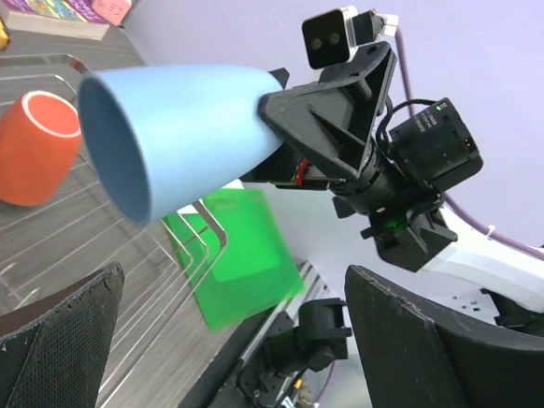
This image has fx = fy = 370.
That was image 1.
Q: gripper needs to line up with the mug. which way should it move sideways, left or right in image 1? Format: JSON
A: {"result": "left"}
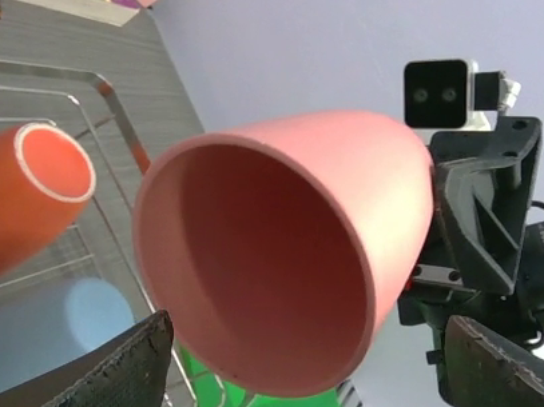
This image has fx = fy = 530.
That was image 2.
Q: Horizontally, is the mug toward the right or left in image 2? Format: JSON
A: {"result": "left"}
